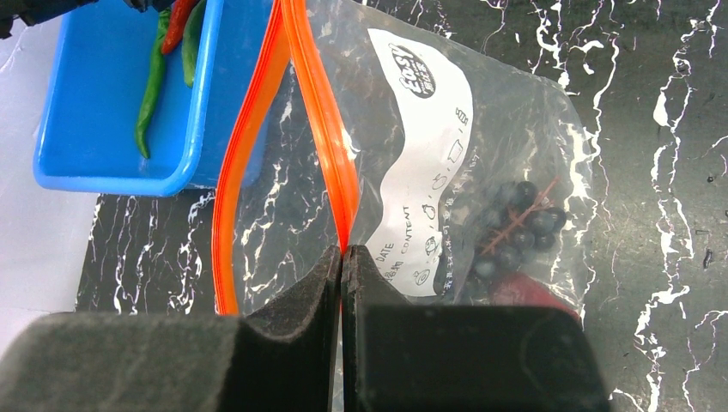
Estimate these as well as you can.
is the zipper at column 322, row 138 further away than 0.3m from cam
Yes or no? no
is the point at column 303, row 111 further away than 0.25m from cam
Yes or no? yes
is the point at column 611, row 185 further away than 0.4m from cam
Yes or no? no
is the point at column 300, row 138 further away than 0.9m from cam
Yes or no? no
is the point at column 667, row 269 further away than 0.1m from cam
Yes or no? yes
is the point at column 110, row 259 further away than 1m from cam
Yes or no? no
